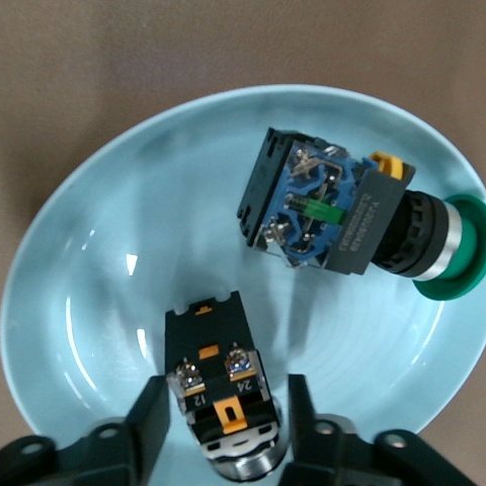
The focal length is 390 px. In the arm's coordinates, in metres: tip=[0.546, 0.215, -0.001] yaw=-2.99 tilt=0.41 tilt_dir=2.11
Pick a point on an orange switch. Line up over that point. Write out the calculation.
Orange switch: pixel (233, 417)
Going straight down, the gripper lands at: (228, 395)
Gap right in the image ≈ -0.001 m
Gap up in the image ≈ 0.022 m (as if seen from straight overhead; perspective puts the point's pixel below the landing spot)
Image right, in the arm's axes = (cos(yaw), sin(yaw)) = (cos(-2.99), sin(-2.99)) = (-0.989, -0.151)
Image up, in the arm's axes = (-sin(yaw), cos(yaw)) = (0.151, -0.989)
Move = gap right · image right + gap up · image up = -0.001 · (-0.989, -0.151) + 0.022 · (0.151, -0.989) = (0.004, -0.022) m
New position = tip + move = (0.546, 0.215) + (0.004, -0.022) = (0.550, 0.193) m
Distance to move = √(0.004² + (-0.022)²) = 0.022 m
Already lined up (within 0.02 m)? 0.022 ≥ 0.02, so no
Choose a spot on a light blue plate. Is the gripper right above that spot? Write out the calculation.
Light blue plate: pixel (79, 304)
Going straight down, the gripper lands at: (228, 395)
Gap right in the image ≈ -0.051 m
Gap up in the image ≈ 0.047 m
Image right, in the arm's axes = (cos(yaw), sin(yaw)) = (cos(-2.99), sin(-2.99)) = (-0.989, -0.151)
Image up, in the arm's axes = (-sin(yaw), cos(yaw)) = (0.151, -0.989)
Move = gap right · image right + gap up · image up = -0.051 · (-0.989, -0.151) + 0.047 · (0.151, -0.989) = (0.058, -0.039) m
New position = tip + move = (0.546, 0.215) + (0.058, -0.039) = (0.604, 0.176) m
Distance to move = √(0.058² + (-0.039)²) = 0.070 m
Lined up (within 0.02 m)? 0.070 ≥ 0.02, so no
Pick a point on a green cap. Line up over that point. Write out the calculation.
Green cap: pixel (476, 249)
Going straight down, the gripper lands at: (228, 395)
Gap right in the image ≈ 0.083 m
Gap up in the image ≈ 0.070 m
Image right, in the arm's axes = (cos(yaw), sin(yaw)) = (cos(-2.99), sin(-2.99)) = (-0.989, -0.151)
Image up, in the arm's axes = (-sin(yaw), cos(yaw)) = (0.151, -0.989)
Move = gap right · image right + gap up · image up = 0.083 · (-0.989, -0.151) + 0.070 · (0.151, -0.989) = (-0.072, -0.082) m
New position = tip + move = (0.546, 0.215) + (-0.072, -0.082) = (0.474, 0.133) m
Distance to move = √((-0.072)² + (-0.082)²) = 0.109 m
Already lined up (within 0.02 m)? 0.109 ≥ 0.02, so no
